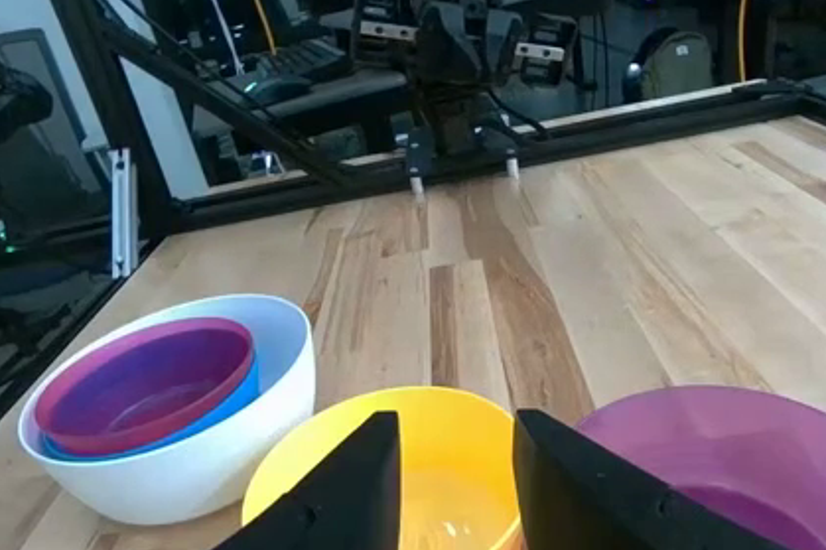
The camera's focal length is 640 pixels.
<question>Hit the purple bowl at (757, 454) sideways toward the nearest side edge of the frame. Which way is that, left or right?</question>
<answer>right</answer>
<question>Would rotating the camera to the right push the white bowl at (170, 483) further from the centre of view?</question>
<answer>yes</answer>
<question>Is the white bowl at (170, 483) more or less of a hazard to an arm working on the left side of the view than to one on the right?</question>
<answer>more</answer>
